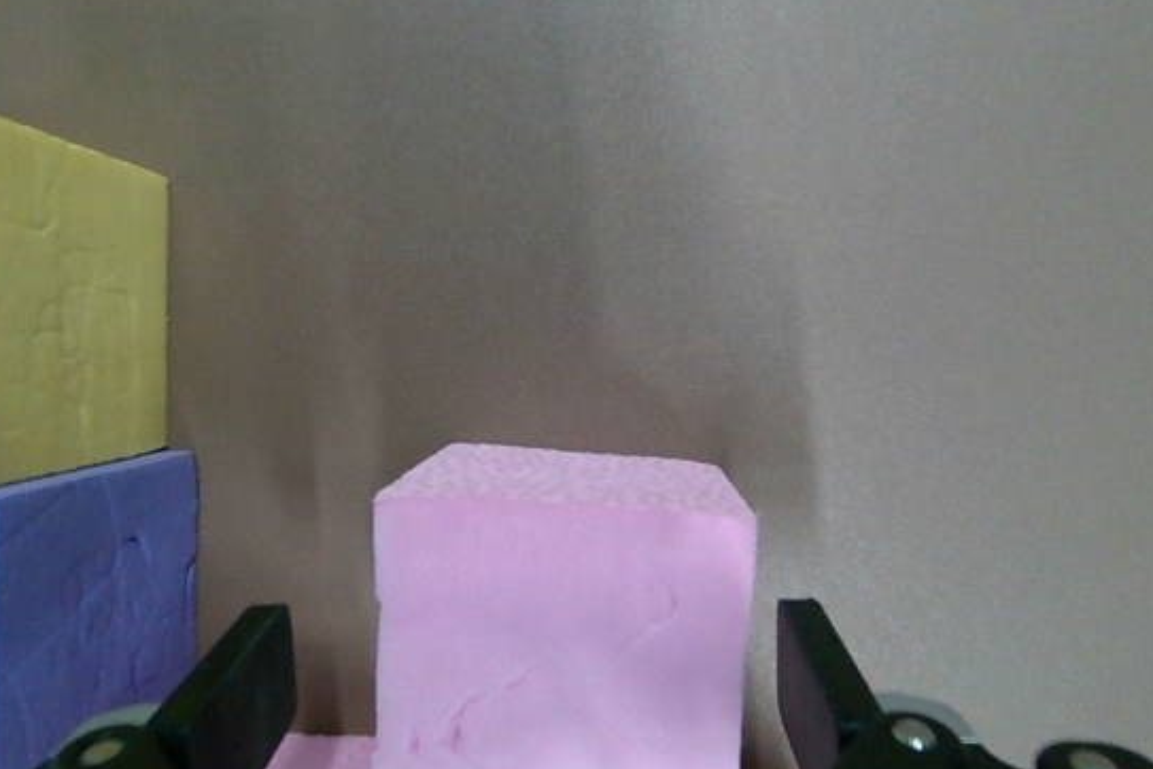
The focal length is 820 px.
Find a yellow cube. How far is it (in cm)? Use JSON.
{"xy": [37, 232], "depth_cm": 14.9}
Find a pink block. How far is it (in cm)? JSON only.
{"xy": [565, 593], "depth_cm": 12.5}
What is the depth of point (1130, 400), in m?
0.18
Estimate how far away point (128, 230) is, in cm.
17.8
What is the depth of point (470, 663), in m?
0.12
